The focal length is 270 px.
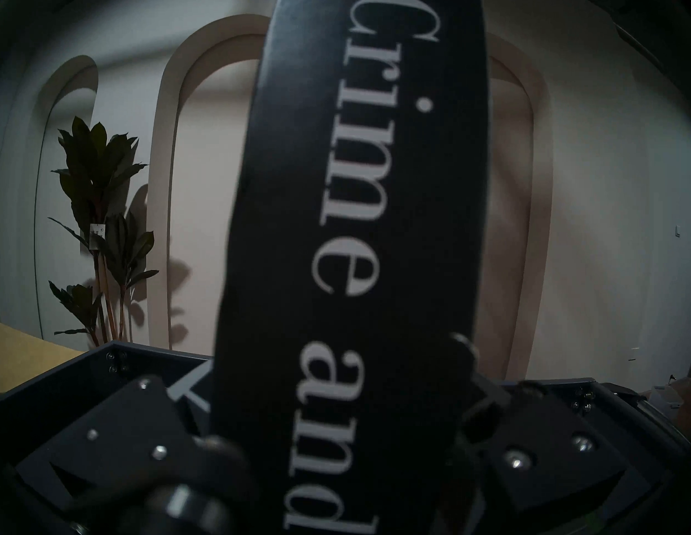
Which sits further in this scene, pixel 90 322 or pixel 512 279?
pixel 512 279

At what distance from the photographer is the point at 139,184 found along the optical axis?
49.13 inches

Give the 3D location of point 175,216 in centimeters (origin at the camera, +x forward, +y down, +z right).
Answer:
(146.4, -29.7, -98.8)

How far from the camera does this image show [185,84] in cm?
137.5

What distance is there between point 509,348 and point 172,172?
2.247m

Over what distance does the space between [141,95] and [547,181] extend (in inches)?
87.09

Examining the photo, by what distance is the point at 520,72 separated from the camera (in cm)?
130.2

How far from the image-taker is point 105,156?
3.304ft

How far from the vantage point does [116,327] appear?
1.290 metres

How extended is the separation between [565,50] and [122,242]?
266.0 cm

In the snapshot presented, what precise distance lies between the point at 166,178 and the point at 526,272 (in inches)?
82.79

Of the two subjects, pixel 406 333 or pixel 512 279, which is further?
pixel 512 279

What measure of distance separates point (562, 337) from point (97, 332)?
8.313 ft

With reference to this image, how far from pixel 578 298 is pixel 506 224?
1.854ft

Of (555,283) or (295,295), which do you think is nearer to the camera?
(295,295)

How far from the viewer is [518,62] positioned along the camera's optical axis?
4.131ft

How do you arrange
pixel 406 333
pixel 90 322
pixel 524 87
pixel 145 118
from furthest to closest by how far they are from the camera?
1. pixel 524 87
2. pixel 145 118
3. pixel 90 322
4. pixel 406 333

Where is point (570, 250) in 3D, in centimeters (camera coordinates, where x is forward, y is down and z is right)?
(127.6, -8.8, 118.3)

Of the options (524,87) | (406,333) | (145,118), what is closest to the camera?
(406,333)

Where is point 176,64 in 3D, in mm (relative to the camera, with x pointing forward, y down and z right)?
(1234, -1131, -928)

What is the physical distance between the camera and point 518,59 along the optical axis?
48.62 inches

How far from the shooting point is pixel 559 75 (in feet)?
3.874

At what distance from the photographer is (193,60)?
1.320m
